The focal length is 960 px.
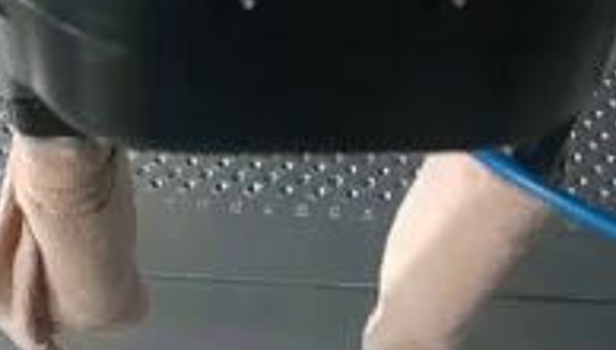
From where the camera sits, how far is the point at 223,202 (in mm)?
590

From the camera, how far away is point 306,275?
0.556 metres

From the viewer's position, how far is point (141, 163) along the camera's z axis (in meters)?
0.608

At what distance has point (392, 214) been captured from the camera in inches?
23.38

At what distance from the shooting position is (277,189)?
0.602m

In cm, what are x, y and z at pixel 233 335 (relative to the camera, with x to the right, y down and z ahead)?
(-4.1, 8.8, 52.4)

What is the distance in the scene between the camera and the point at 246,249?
0.566 m

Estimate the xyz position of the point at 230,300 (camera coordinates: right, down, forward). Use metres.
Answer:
(-0.044, 0.071, 0.539)

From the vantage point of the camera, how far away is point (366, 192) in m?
0.605

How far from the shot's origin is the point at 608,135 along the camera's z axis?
0.656m

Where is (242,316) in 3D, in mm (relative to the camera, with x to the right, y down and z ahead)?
(-36, 79, 532)

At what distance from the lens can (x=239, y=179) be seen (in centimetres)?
60.5
